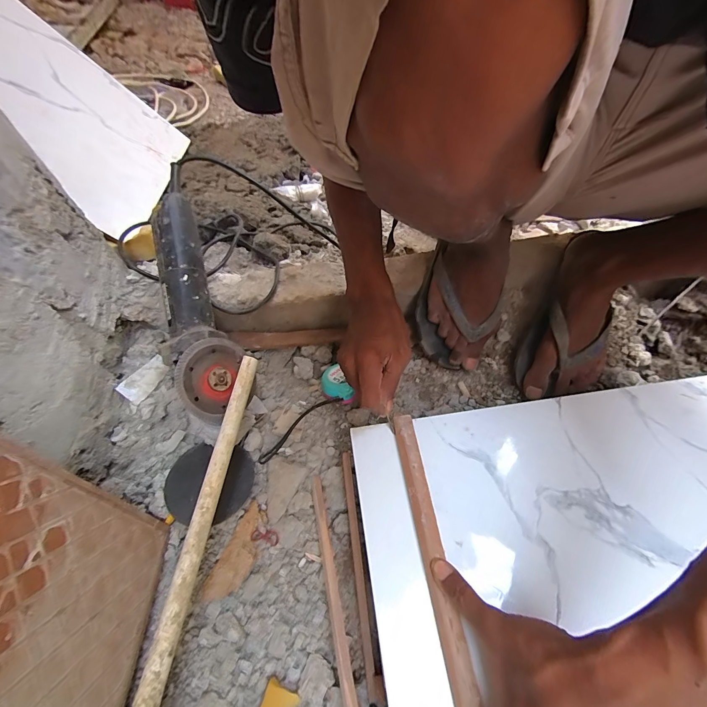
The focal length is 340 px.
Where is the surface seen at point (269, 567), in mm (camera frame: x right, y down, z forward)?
(-97, 247, 387)

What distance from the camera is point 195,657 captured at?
1.097 ft

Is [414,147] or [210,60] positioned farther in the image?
[210,60]

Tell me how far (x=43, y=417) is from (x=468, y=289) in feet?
1.625

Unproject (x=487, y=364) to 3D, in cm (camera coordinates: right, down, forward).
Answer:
(20.6, 1.6, 51.6)

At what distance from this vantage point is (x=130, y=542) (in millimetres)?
333

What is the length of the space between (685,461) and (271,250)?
616mm

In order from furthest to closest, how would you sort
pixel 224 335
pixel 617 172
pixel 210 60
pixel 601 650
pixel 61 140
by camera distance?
pixel 210 60
pixel 61 140
pixel 224 335
pixel 617 172
pixel 601 650

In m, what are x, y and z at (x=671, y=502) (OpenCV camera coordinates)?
(0.313, 0.147, 0.331)

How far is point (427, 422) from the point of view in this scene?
389 mm

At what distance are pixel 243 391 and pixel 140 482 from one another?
165 millimetres

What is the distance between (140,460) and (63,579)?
16.1 cm

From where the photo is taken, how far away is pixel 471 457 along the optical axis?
36.4cm

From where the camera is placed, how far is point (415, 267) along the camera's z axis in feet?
1.697

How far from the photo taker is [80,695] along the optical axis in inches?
10.09

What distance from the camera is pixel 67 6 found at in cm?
127.2

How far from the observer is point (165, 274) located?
42.5 cm

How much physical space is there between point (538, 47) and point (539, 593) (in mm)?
373

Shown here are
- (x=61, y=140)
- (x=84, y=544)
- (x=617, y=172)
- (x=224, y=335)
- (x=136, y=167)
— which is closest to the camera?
(x=84, y=544)

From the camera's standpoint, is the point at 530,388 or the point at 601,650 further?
the point at 530,388

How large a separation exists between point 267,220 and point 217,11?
0.483 meters

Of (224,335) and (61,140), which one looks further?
(61,140)

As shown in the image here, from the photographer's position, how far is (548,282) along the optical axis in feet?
1.713
